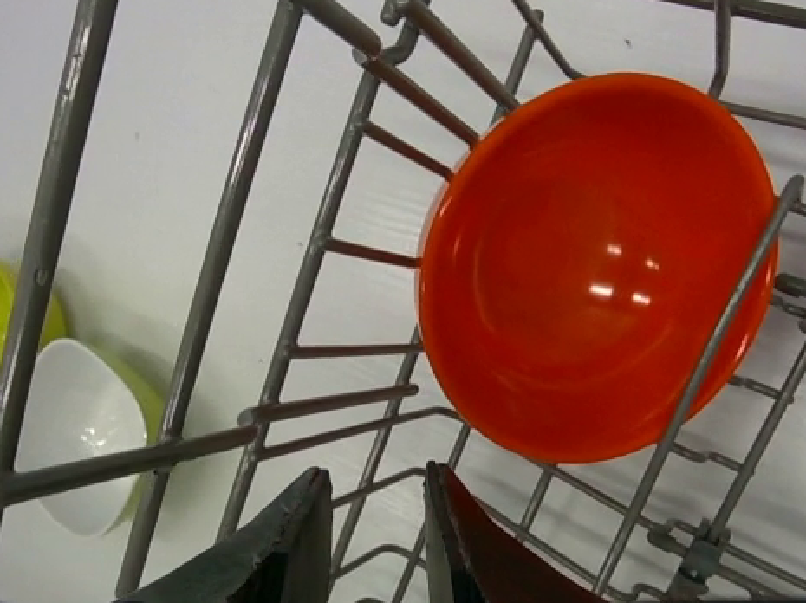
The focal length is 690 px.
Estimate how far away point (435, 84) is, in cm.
32.4
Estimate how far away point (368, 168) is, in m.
0.342
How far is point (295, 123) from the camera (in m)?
0.360
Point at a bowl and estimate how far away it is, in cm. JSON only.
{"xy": [593, 231], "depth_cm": 22.1}
